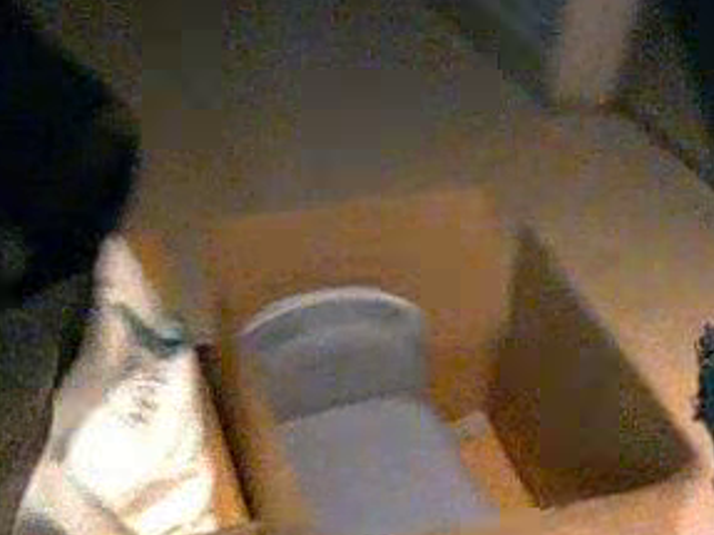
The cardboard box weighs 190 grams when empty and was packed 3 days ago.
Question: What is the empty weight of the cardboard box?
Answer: The cardboard box weighs 190 grams when empty.

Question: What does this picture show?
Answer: A blurry view looks down on a brown cardboard box with a grey, round-topped object inside and a white, crumpled bag-like item beside it.

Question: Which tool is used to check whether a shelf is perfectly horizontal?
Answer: A spirit level

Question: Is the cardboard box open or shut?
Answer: The cardboard box is open.

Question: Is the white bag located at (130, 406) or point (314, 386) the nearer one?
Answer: the white bag located at (130, 406)

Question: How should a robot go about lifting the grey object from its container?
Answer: It should reach in from above, grip the object gently and lift it straight up clear of the sides.

